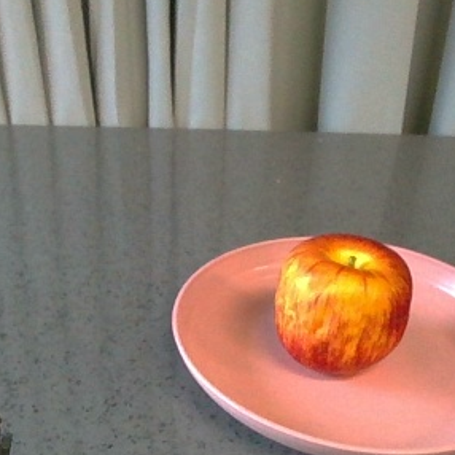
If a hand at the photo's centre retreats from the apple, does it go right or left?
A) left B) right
A)
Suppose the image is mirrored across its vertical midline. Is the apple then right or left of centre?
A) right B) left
B)
